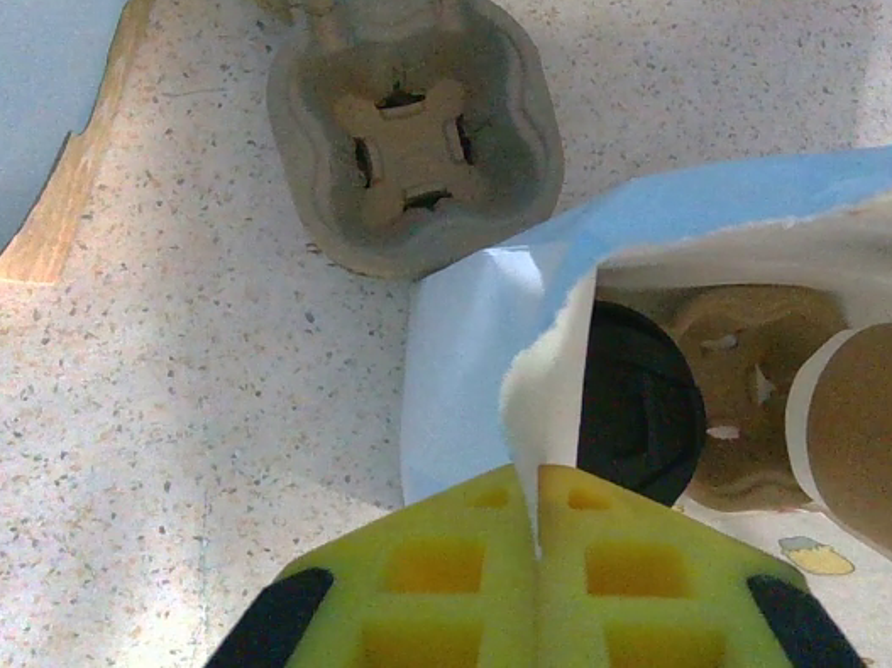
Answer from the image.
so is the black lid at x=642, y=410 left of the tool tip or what no
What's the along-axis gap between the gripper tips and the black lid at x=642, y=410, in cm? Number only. 11.8
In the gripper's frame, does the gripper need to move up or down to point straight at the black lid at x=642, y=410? down
